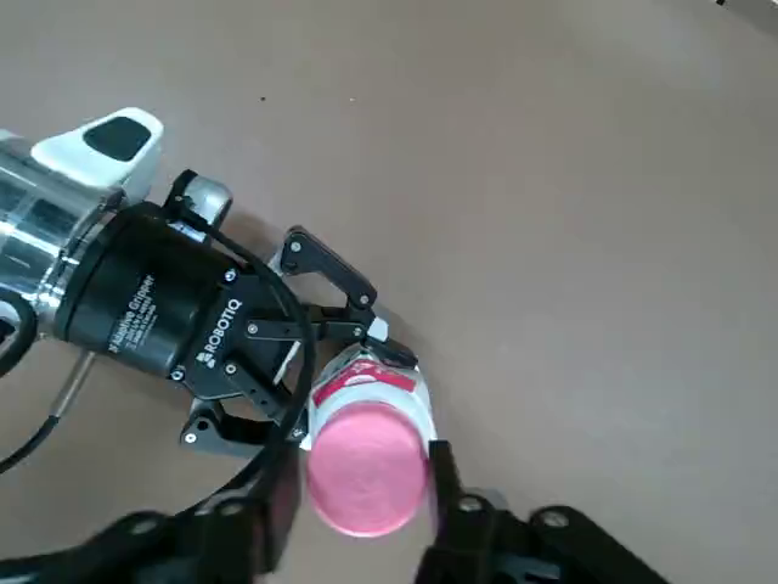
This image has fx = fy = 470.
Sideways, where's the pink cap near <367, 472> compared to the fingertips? Right by 0.1 cm.
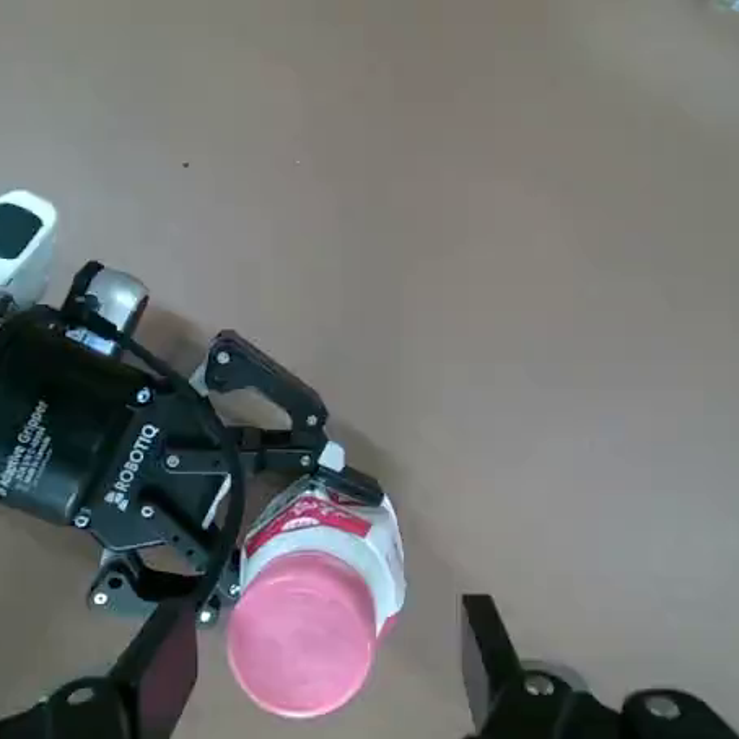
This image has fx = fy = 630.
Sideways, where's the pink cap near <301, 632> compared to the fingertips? Left by 0.9 cm.
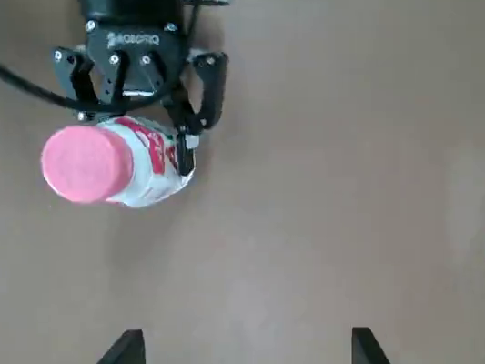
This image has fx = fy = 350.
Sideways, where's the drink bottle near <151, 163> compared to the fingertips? Left by 7.6 cm.
